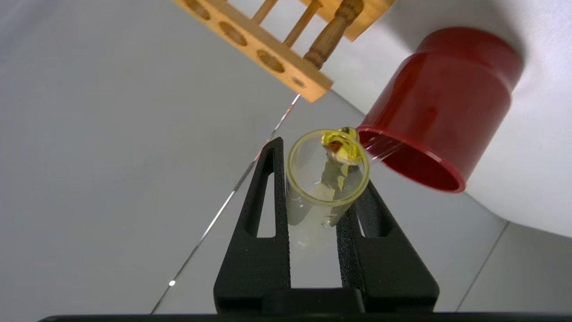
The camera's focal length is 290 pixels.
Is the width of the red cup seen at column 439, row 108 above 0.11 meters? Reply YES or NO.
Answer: NO
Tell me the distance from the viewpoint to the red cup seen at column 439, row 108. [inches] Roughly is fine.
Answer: 7 inches
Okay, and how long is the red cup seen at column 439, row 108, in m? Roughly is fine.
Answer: 0.11 meters
